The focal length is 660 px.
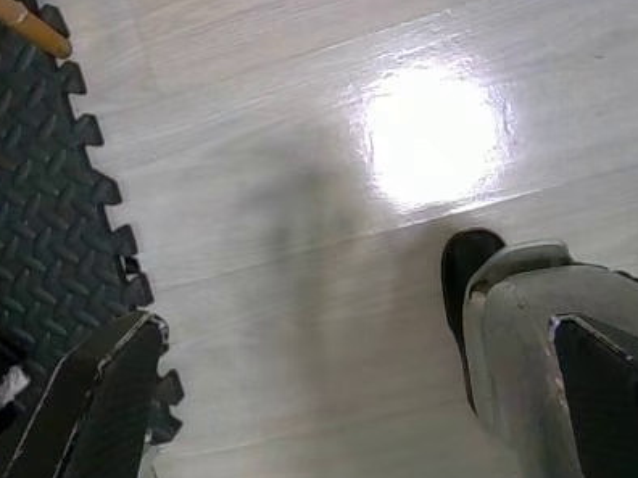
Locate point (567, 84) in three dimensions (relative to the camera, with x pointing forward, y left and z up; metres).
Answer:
(0.592, -0.224, 0.139)

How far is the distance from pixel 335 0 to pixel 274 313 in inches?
11.81

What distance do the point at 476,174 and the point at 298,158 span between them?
16.6 centimetres

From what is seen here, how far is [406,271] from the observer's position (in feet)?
2.071

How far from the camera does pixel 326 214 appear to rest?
63.0 cm

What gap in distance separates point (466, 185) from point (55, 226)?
1.283 feet

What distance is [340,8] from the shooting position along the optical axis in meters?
0.601

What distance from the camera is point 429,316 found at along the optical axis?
63.4 cm

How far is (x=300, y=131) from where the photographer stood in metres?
0.621

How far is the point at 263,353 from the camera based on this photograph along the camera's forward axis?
0.655 metres

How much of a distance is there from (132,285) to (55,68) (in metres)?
0.216

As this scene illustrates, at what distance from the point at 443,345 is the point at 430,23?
0.990 feet

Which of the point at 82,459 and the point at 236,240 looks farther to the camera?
the point at 236,240

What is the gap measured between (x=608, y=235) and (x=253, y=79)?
36.0cm

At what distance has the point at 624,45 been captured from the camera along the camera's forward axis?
0.584 metres

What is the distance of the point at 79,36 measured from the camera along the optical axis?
0.622 m

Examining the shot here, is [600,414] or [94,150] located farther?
[94,150]

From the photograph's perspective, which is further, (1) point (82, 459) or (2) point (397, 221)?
(2) point (397, 221)

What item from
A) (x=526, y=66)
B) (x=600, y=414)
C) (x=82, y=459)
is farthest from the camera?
(x=526, y=66)

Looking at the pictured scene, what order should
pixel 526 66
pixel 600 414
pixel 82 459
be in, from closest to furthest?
pixel 82 459 < pixel 600 414 < pixel 526 66

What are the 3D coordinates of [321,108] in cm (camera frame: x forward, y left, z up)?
(61.6, -0.2, 12.2)

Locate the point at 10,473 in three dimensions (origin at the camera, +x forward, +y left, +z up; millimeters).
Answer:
(71, 34, -26)

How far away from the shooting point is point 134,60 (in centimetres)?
62.2
